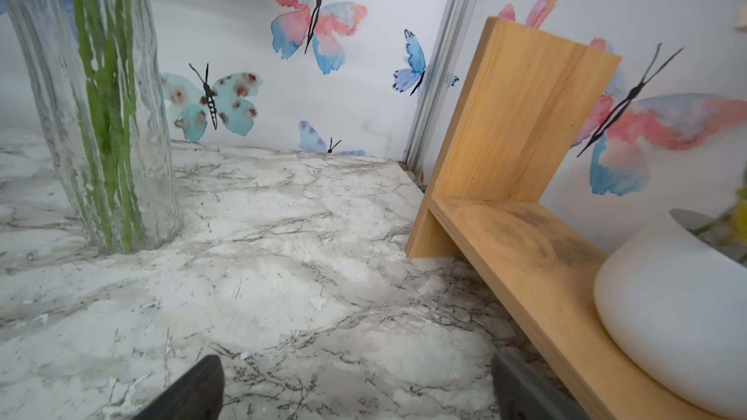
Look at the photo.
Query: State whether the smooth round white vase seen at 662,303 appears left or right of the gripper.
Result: right
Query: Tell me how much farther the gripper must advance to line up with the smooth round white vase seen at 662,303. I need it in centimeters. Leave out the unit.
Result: 5.0
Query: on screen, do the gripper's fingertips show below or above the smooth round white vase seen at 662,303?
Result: below
